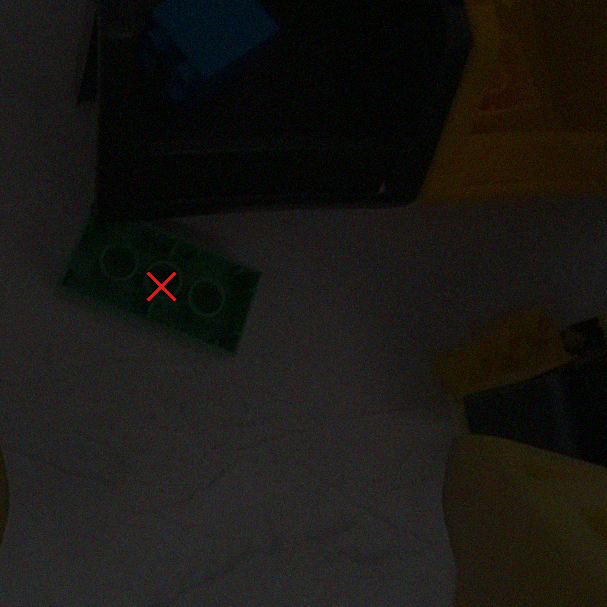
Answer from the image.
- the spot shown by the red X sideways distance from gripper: 2cm left.
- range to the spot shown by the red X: 23cm.
